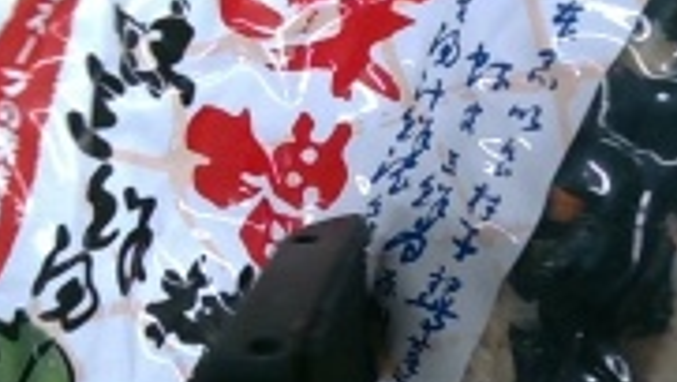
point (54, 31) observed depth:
14.0 cm.
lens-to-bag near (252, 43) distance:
12.5 cm.
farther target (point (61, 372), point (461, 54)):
Point (61, 372).
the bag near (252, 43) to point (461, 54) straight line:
3.3 cm.
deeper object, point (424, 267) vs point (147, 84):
Point (147, 84).
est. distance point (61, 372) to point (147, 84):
4.8 cm.
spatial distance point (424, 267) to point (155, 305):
4.7 cm.
